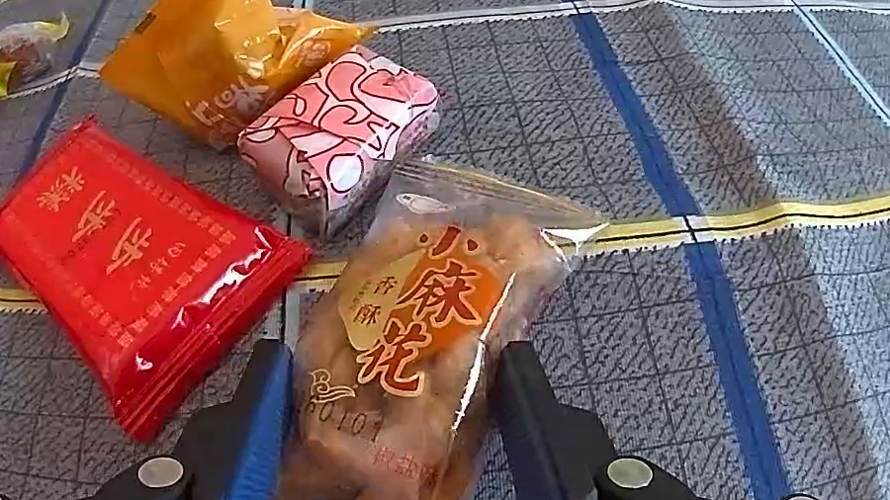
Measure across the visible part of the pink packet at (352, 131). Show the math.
True size ~ 5.0 cm
Edge pixels: (273, 196), (420, 76)
Apparent size = sqrt((420 - 273)**2 + (196 - 76)**2) = 190 px
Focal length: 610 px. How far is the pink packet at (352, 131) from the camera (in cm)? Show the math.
Distance from the camera = focal length * true size / apparent size = 610 * 5.0 / 190 = 16.1 cm
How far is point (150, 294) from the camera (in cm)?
13.8
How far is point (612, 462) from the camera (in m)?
0.08
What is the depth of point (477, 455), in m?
0.10
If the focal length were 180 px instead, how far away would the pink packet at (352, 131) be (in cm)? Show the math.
Distance from the camera = focal length * true size / apparent size = 180 * 5.0 / 190 = 4.7 cm
